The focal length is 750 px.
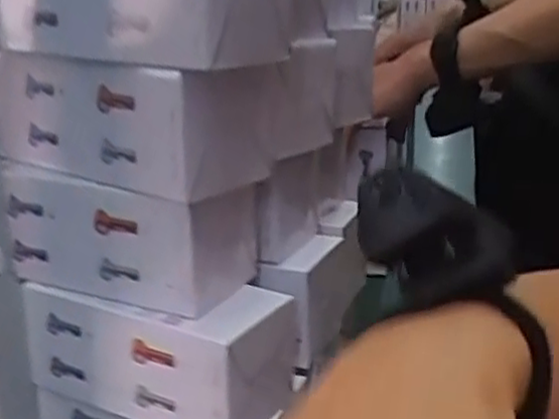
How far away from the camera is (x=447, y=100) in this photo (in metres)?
0.737

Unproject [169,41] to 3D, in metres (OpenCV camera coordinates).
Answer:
(-0.053, -0.081, 0.364)

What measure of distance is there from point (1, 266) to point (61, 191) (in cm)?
5.6

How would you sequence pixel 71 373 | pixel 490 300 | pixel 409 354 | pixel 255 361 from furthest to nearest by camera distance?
pixel 71 373
pixel 255 361
pixel 490 300
pixel 409 354

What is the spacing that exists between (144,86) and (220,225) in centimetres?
9.4

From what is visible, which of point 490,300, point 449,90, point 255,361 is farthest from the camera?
point 449,90

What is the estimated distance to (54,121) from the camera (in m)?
0.440

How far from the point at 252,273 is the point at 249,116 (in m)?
0.117

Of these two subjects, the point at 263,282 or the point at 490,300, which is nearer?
the point at 490,300

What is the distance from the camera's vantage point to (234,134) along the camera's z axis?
400 mm

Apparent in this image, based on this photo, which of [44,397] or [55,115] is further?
[44,397]

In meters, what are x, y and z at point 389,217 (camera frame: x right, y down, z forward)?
(0.034, 0.002, 0.235)

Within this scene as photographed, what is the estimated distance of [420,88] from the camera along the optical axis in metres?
0.711

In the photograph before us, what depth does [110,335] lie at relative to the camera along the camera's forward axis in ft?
1.458

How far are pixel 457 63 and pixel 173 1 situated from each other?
0.326 meters

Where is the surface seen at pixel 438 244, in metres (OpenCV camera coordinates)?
(0.050, 0.011, 0.235)

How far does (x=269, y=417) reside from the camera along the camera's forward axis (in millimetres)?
446

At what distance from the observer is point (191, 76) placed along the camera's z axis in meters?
0.362

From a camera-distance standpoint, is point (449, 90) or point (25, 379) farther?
point (449, 90)

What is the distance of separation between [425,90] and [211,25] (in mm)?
408

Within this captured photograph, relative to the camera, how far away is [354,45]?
0.507 meters

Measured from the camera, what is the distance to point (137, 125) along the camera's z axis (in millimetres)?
397

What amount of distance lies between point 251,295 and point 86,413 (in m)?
0.136
